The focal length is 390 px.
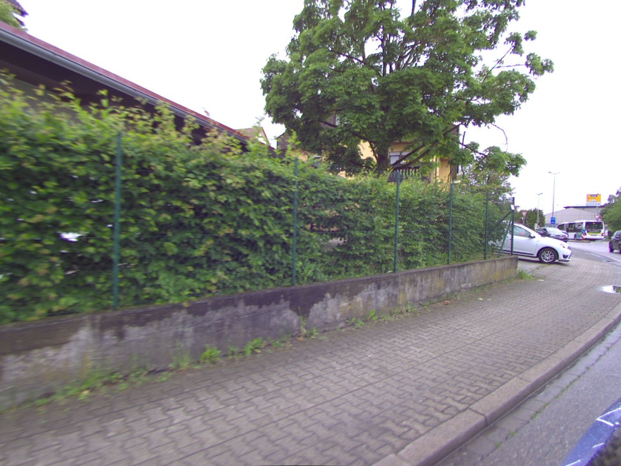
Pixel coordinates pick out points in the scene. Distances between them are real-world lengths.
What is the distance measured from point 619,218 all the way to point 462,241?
211 feet

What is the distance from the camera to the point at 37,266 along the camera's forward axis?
10.5 ft

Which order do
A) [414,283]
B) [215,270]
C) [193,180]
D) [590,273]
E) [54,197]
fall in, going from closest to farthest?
[54,197] < [193,180] < [215,270] < [414,283] < [590,273]

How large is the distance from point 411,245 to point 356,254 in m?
1.56

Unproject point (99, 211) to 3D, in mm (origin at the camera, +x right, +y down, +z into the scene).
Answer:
(-1979, -199, 3556)

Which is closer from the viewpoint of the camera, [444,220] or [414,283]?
[414,283]

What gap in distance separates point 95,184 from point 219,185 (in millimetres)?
1296

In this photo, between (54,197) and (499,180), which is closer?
(54,197)

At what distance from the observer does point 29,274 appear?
3185 millimetres

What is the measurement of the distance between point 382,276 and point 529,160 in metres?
9.39

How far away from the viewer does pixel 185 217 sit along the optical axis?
4191mm

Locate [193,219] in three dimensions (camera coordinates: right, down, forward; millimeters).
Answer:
(-1313, -139, 4283)

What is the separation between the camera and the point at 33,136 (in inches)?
126

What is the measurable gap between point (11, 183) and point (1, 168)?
14cm

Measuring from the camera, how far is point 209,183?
172 inches

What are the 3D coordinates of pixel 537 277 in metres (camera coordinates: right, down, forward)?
(6.47, 1.21, 11.19)

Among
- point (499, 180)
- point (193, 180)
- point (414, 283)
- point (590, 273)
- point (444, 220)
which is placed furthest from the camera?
point (499, 180)

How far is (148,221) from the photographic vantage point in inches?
150

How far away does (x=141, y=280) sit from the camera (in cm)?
384

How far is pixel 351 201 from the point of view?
589 centimetres

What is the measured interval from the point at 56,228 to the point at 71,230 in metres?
0.13

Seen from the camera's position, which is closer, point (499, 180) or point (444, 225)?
point (444, 225)

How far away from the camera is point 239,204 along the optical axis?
456 cm
